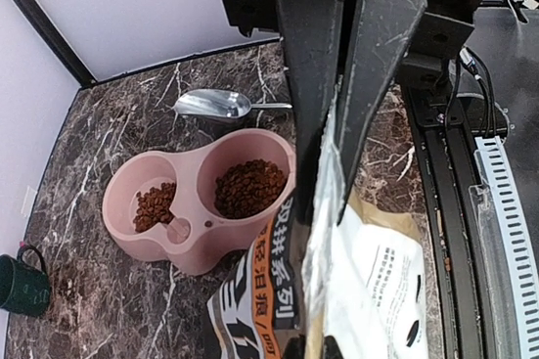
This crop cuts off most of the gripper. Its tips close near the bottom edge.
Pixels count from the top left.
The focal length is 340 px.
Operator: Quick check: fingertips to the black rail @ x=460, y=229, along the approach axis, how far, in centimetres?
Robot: 25.0 centimetres
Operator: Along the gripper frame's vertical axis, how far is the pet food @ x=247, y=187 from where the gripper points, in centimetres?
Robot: down by 10.2 centimetres
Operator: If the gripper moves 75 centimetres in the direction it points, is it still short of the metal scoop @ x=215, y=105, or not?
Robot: no
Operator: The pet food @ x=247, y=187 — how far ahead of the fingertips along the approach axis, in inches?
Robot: 12.3 inches
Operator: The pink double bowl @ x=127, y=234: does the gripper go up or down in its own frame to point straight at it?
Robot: down
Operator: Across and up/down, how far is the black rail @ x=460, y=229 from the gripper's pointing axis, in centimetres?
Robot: right by 18.3 centimetres / down by 12.7 centimetres
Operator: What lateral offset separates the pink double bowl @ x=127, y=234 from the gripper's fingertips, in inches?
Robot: left by 9.9 inches
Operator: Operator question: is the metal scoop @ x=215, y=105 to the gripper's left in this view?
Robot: yes
